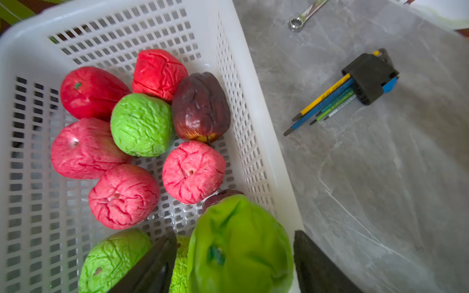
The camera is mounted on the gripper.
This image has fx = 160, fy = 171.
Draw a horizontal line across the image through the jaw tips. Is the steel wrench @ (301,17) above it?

yes

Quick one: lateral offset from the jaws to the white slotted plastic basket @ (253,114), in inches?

right: 0.6 in

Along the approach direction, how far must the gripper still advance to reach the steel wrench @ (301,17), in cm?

26.7 cm

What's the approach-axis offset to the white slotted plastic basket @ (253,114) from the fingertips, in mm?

73 mm

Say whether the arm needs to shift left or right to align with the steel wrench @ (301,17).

right

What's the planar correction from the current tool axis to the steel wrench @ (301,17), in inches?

right: 4.3 in and up: 5.7 in

